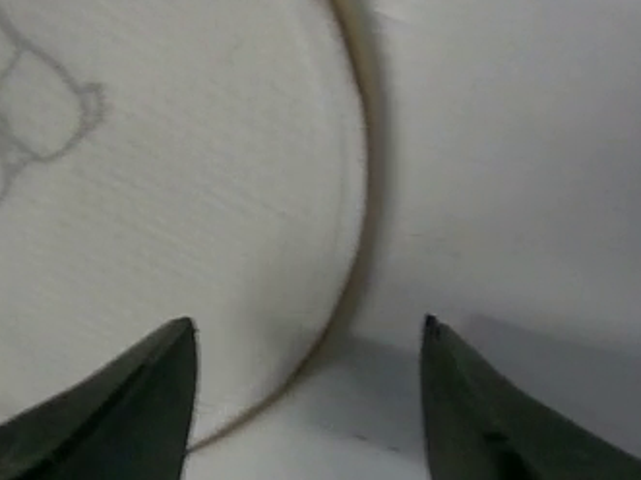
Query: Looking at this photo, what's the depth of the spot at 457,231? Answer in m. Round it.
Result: 0.15 metres.
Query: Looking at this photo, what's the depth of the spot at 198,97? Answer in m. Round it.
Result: 0.16 metres.
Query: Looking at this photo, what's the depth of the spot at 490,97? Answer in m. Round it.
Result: 0.14 metres.
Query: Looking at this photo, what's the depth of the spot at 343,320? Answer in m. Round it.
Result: 0.16 metres.
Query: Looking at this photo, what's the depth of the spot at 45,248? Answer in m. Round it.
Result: 0.18 metres.
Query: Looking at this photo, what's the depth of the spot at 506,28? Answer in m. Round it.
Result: 0.14 metres.
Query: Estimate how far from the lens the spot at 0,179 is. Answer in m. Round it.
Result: 0.18 metres.
